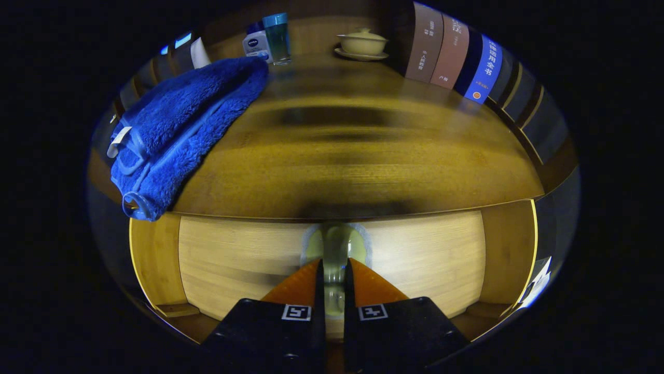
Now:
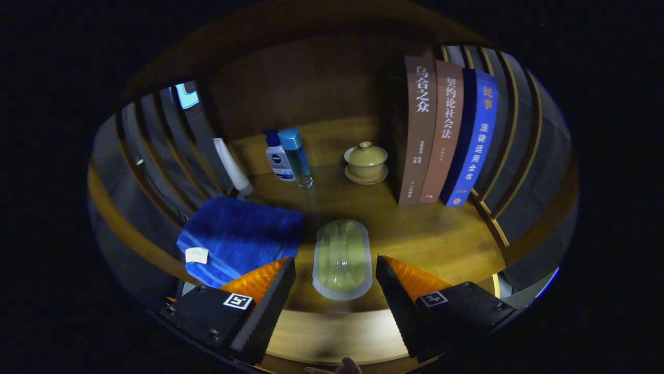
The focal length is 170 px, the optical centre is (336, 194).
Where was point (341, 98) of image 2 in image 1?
out of view
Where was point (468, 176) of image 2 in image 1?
[487, 71]
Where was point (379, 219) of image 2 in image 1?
[380, 82]
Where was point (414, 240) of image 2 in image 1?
[435, 109]
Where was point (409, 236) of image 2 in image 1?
[427, 103]
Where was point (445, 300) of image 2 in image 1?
on the gripper
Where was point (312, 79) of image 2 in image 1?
out of view
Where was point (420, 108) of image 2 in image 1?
out of view
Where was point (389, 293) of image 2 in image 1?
on the gripper
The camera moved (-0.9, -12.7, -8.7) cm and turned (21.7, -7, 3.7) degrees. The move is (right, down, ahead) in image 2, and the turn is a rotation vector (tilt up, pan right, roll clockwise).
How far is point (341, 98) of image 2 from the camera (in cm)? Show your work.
Match in image 1: out of view, so can't triangulate
Estimated depth ~ 28.1 cm
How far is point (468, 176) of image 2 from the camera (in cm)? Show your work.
Match in image 1: (487, 71)
Lens distortion: too large to triangulate
Estimated depth ~ 20.2 cm
